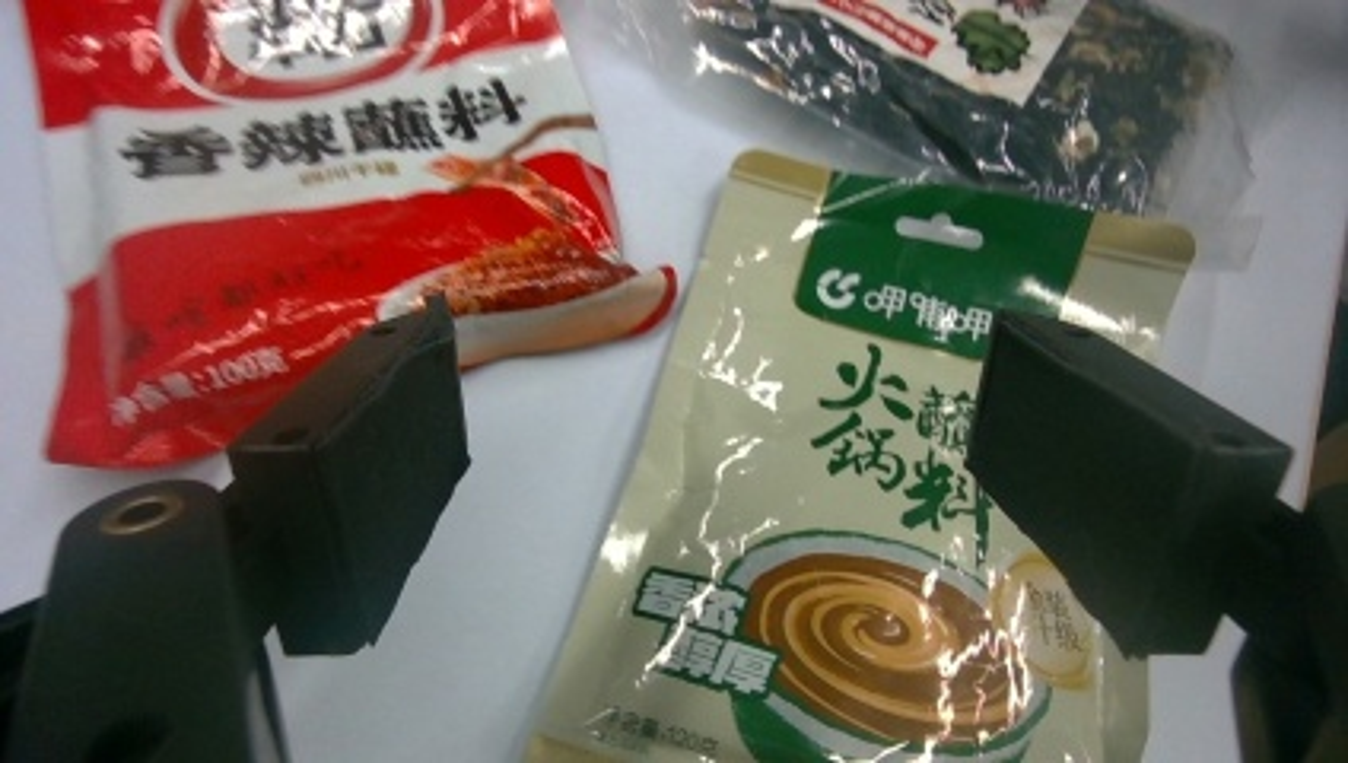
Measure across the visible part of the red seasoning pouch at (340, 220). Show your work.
True size ≈ 15.0 cm
Opposite edges: (54, 235), (609, 207)
Size in pixels = √((609 − 54)² + (235 − 207)²) = 556 px
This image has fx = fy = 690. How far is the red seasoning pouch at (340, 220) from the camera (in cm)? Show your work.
Depth = focal length × true size ÷ size in pixels = 690 × 15.0 ÷ 556 = 18.6 cm
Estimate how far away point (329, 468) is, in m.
0.070
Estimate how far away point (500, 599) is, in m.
0.155
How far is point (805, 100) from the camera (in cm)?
23.2
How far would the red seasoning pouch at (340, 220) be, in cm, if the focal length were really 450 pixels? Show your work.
Depth = focal length × true size ÷ size in pixels = 450 × 15.0 ÷ 556 = 12.1 cm
